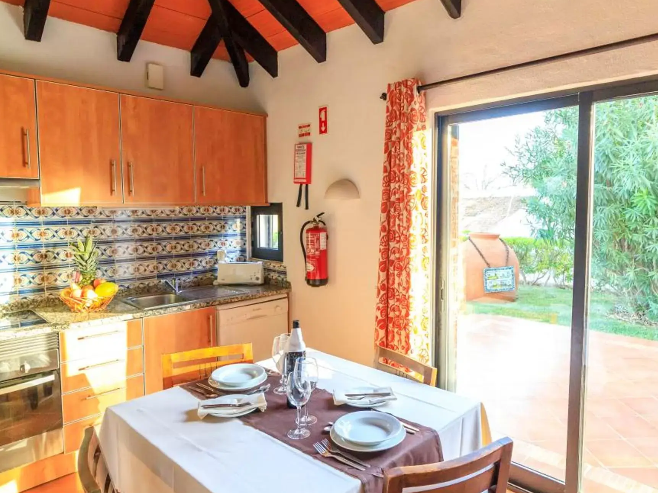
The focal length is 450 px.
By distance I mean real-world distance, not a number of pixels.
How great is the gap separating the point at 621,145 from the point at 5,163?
3305mm

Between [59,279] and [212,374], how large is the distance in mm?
1761

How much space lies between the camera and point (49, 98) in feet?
9.16

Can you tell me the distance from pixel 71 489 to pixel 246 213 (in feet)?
7.77

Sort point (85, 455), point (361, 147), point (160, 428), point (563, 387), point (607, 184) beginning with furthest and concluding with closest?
point (361, 147) > point (563, 387) > point (607, 184) > point (160, 428) > point (85, 455)

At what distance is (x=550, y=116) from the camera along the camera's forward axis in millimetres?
2298

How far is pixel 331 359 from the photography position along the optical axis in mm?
2353

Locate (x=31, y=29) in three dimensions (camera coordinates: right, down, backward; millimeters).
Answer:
(-1897, -1396, -2883)

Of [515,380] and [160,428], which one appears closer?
[160,428]

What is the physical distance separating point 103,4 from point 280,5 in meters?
1.22

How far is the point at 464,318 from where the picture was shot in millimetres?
2829

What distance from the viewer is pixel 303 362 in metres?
1.71

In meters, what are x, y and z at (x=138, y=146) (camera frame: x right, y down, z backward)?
(-1.32, -0.71, -3.17)

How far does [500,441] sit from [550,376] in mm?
1514

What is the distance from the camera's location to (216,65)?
3.85 metres

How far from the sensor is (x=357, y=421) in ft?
5.47

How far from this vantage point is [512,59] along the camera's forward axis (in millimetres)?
2274

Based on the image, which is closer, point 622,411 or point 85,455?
point 85,455

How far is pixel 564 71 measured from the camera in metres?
2.09

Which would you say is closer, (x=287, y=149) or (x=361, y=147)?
(x=361, y=147)

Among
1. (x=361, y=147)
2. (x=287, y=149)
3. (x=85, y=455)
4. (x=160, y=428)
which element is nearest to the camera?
(x=85, y=455)

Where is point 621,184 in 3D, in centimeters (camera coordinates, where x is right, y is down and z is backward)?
(140, -30, -211)

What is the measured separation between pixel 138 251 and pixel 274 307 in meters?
1.14
